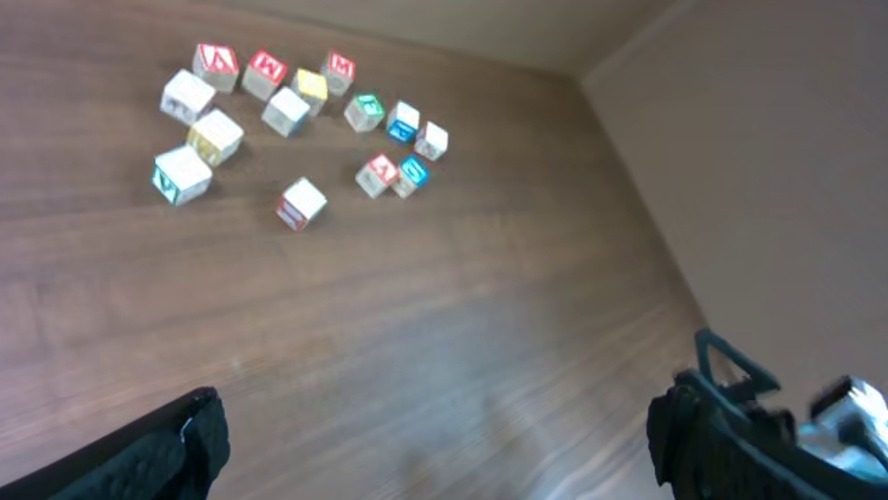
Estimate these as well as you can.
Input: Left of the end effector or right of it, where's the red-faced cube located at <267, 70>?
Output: left
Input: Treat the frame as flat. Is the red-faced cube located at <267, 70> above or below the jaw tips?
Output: above
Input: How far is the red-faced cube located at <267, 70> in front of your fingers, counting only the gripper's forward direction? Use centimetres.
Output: 40.9
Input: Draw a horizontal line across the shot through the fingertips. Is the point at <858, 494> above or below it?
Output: below
